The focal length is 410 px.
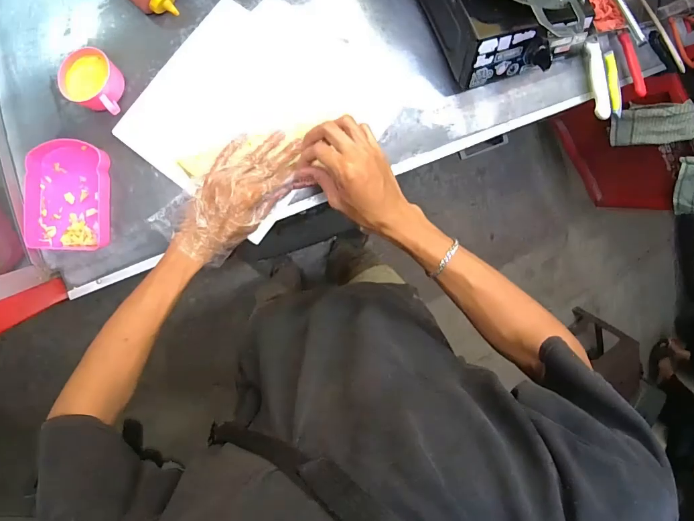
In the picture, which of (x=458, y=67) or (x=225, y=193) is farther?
(x=458, y=67)

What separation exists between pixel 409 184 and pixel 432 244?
1.151 metres

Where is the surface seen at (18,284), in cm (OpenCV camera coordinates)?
(-40.4, 4.2, 39.7)

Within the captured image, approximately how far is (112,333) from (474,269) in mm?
400

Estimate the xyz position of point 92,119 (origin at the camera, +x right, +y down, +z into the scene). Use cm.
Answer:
(-34.4, -19.1, 46.4)

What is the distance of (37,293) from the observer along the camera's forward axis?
42.1cm

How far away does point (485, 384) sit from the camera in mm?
328

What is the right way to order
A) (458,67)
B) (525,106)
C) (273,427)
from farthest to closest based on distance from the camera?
1. (525,106)
2. (458,67)
3. (273,427)

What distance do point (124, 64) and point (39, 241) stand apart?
289 mm

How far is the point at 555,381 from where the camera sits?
12.90 inches

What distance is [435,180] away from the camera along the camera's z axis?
1.612 m

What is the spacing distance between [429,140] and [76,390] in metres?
0.558

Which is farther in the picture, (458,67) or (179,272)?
(458,67)

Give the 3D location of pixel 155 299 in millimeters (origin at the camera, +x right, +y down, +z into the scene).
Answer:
(-211, 47, 425)

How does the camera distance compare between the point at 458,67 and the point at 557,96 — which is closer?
the point at 458,67

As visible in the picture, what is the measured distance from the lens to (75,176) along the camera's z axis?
1.558 ft

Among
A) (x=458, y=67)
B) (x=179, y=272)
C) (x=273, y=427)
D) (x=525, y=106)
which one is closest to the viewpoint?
(x=273, y=427)

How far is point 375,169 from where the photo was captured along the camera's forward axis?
44.4 cm

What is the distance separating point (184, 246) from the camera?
0.462 meters

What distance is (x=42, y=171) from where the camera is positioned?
45.6 cm

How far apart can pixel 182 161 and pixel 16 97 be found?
303 mm

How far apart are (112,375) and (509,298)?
426mm

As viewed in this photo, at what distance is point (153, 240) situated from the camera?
1.663 ft
